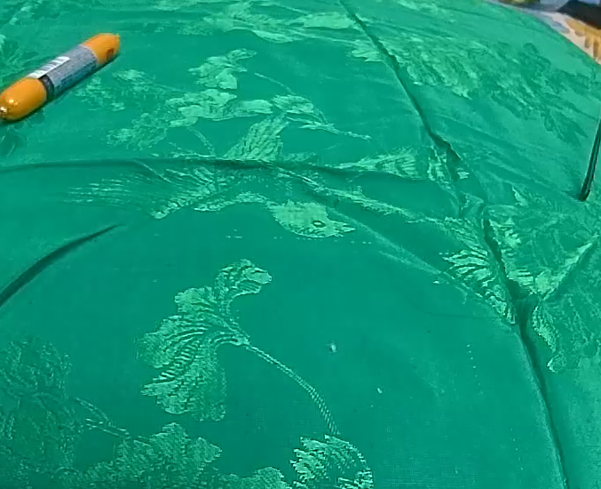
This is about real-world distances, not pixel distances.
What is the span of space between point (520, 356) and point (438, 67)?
0.226 metres

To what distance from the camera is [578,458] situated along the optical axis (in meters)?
0.134

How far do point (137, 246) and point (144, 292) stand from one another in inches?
0.81

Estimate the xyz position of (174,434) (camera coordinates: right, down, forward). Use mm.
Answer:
(-30, 45, 124)

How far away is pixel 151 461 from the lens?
0.384ft

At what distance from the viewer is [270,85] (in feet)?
0.891

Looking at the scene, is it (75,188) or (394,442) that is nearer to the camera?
(394,442)

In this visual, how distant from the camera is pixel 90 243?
0.558 ft

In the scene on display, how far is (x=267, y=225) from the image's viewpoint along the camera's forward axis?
186 millimetres

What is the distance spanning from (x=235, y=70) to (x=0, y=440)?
0.224m

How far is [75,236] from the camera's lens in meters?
0.172

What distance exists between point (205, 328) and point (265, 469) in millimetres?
45

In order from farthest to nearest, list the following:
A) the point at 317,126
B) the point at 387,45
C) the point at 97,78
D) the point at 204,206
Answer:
1. the point at 387,45
2. the point at 97,78
3. the point at 317,126
4. the point at 204,206

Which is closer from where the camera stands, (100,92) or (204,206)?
(204,206)

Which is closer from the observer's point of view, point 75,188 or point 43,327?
point 43,327

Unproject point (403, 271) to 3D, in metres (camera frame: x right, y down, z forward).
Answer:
(0.034, 0.008, 0.178)

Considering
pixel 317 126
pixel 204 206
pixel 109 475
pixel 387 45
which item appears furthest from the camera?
pixel 387 45

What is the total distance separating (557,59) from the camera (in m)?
0.412

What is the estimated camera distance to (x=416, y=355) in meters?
0.153

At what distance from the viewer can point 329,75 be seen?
29.2cm

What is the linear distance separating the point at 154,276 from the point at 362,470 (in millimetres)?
83

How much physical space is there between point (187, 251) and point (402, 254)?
0.234 feet

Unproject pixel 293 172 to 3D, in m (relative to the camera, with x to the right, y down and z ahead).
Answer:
(-0.002, -0.028, 0.213)
